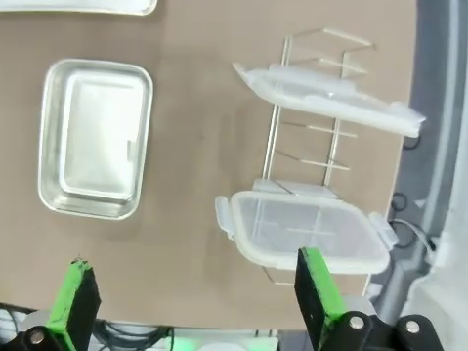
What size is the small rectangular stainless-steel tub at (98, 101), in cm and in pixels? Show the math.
True size ~ 20.8 cm
Edges: (83, 216), (102, 60)
Size in pixels = sqrt((102 - 83)**2 + (216 - 60)**2) = 157 px
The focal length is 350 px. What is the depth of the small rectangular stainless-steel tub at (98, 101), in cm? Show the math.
Depth = focal length * true size / size in pixels = 350 * 20.8 / 157 = 46.4 cm
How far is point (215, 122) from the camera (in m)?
0.46
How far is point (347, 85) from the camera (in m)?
0.47
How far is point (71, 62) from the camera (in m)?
0.42
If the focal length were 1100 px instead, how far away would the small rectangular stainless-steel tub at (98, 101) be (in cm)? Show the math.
Depth = focal length * true size / size in pixels = 1100 * 20.8 / 157 = 145.7 cm
